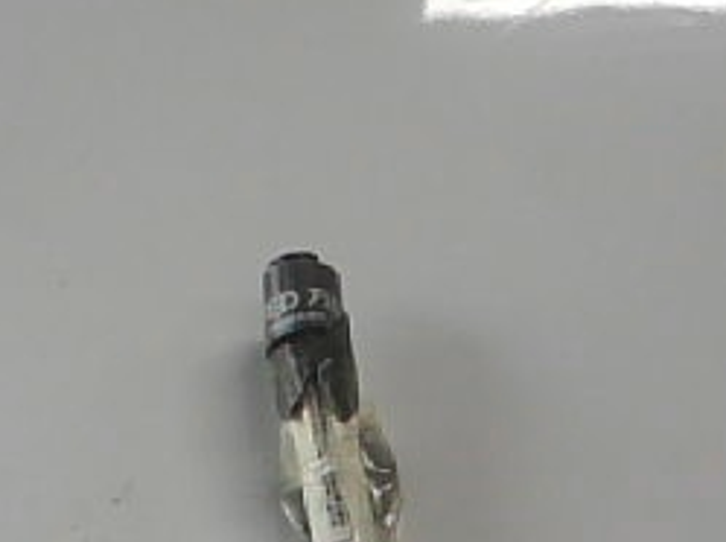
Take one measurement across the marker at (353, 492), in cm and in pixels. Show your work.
True size ≈ 2.9 cm
Edges: (283, 501), (399, 487)
Apparent size = √((399 − 283)² + (501 − 487)²) = 117 px
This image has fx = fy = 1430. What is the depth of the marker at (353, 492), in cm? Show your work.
Distance = focal length × true size / apparent size = 1430 × 2.9 / 117 = 35.4 cm
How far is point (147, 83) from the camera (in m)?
0.393
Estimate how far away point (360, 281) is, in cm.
37.7
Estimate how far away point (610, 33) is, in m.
0.396
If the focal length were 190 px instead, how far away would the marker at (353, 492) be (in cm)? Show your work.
Distance = focal length × true size / apparent size = 190 × 2.9 / 117 = 4.7 cm
